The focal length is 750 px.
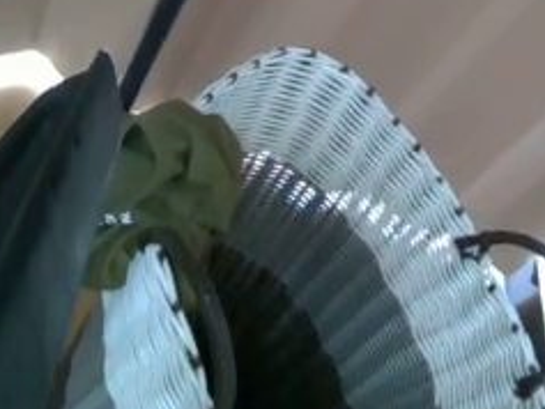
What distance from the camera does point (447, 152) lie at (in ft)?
3.645

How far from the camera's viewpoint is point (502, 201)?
1175 mm

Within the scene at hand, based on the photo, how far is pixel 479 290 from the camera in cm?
65.4

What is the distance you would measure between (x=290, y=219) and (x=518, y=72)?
1.293 ft

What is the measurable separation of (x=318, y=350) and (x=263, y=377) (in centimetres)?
7.9

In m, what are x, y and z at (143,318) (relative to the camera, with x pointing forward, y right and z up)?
(0.536, -0.087, -0.077)

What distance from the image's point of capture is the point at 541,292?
120.6cm

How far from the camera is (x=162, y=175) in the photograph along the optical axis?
496 millimetres

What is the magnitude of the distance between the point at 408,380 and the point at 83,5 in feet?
1.938

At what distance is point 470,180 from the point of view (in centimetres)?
114.9

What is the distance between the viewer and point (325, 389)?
858 mm

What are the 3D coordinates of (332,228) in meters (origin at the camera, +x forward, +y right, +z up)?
(0.803, 0.066, -0.025)

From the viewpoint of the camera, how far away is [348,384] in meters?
0.836

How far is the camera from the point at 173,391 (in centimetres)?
51.2

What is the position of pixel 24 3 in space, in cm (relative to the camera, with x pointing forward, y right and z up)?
(92.9, -30.5, 25.0)
